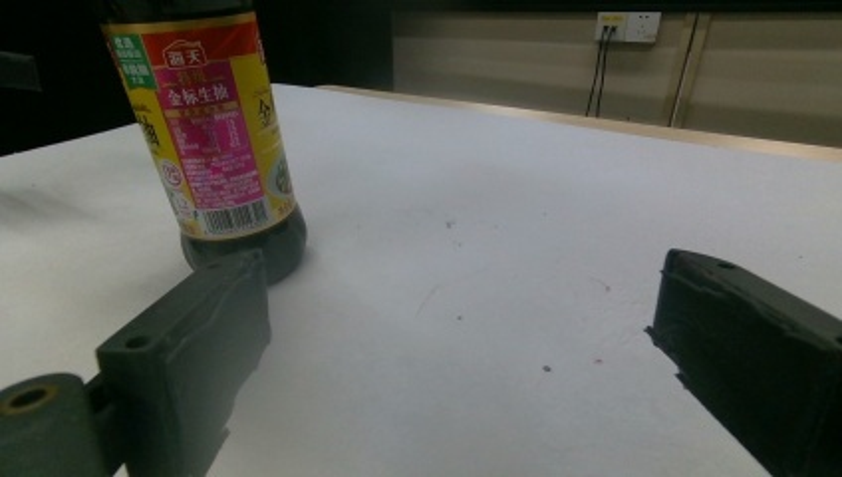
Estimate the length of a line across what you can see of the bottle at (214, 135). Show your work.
True span: about 5.6 cm
Edges: (152, 150), (277, 121)
Span in pixels = sqrt((277 - 152)^2 + (150 - 121)^2) = 128 px
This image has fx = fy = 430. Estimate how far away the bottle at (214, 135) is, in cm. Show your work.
Distance from the camera = focal length * true span / span in pixels = 430 * 5.6 / 128 = 18.8 cm
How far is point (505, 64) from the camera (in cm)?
152.9
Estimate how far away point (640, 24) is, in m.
1.268
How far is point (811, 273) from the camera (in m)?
0.222
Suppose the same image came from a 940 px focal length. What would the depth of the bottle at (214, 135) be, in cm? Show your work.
Distance from the camera = focal length * true span / span in pixels = 940 * 5.6 / 128 = 41.1 cm
